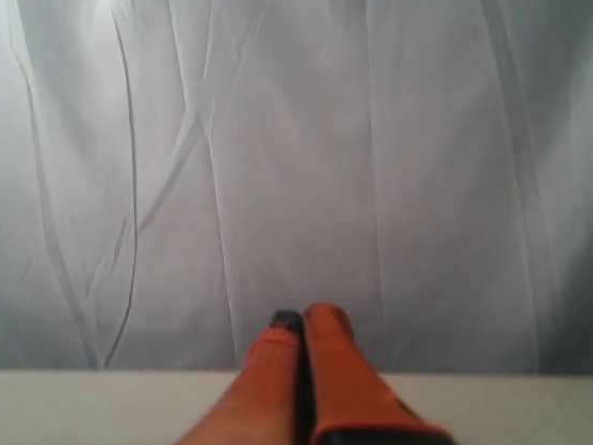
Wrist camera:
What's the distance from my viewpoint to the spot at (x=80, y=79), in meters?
~0.824 meters

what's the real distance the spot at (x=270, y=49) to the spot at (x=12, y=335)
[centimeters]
~72.5 centimeters

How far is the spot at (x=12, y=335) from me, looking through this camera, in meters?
~1.009 meters

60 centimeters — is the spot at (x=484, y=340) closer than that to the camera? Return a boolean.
False

